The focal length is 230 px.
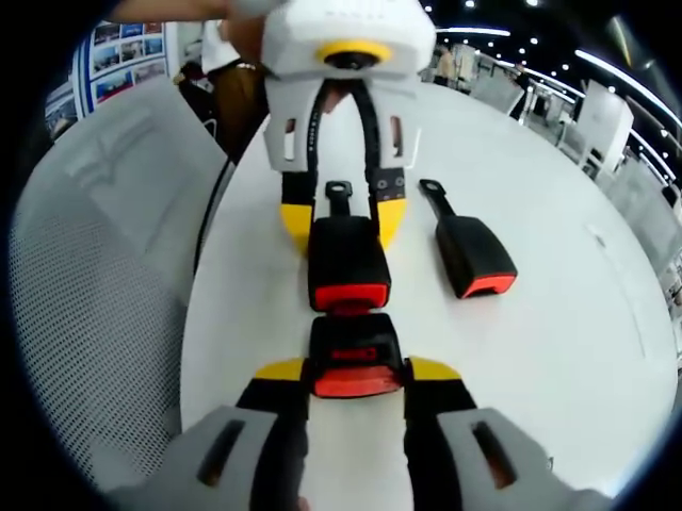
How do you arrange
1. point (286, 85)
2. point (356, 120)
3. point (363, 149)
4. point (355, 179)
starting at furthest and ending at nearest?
1. point (356, 120)
2. point (363, 149)
3. point (355, 179)
4. point (286, 85)

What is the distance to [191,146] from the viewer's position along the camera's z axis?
0.197 metres

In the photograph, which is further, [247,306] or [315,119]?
[247,306]

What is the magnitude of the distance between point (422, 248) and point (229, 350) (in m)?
0.168

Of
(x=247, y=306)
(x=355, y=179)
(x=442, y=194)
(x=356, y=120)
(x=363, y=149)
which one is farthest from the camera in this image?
(x=356, y=120)

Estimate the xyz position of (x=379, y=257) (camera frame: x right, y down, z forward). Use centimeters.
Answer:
(1.9, -0.2, 13.9)

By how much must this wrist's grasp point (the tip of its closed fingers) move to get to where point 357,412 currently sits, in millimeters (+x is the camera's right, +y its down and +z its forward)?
(1, 25, -18)

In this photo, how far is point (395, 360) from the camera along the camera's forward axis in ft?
0.338

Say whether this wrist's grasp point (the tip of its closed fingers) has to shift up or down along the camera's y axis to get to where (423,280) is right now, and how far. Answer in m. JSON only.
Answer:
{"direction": "up", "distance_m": 0.047}

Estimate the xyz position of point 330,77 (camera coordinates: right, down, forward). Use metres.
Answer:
(-0.010, -0.098, 0.091)

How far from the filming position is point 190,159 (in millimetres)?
196

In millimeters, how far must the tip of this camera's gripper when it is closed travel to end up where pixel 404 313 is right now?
48

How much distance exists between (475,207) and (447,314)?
0.149 meters

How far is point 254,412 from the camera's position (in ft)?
0.184

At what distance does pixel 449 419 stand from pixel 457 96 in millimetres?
1398

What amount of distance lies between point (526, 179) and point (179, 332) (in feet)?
1.773

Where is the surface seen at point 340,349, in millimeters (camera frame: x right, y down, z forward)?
(-4, 44, 105)

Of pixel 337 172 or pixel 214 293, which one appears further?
pixel 337 172

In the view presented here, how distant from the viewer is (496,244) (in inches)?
5.94

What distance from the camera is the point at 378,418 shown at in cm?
10.5

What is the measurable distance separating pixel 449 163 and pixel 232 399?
369 millimetres

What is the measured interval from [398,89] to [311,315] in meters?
0.152

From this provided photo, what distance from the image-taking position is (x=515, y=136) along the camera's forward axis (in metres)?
0.504

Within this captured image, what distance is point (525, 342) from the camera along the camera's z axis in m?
0.129

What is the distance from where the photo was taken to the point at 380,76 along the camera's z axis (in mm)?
93

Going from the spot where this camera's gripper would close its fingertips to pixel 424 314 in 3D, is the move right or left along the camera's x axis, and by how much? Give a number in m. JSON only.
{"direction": "right", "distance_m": 0.048}
